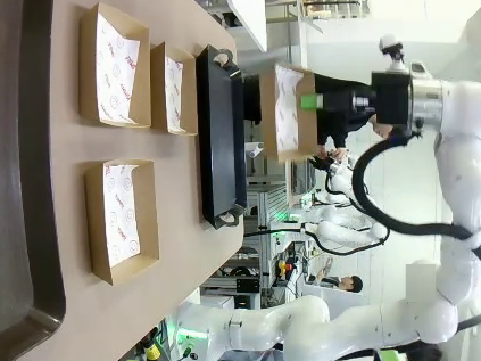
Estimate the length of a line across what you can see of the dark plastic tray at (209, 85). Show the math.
True size: about 41.4 cm
Edge pixels: (218, 50), (224, 224)
Size in pixels = sqrt((224 - 218)^2 + (224 - 50)^2) = 174 px
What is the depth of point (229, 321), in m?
1.06
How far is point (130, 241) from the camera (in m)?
0.55
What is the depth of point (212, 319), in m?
1.06
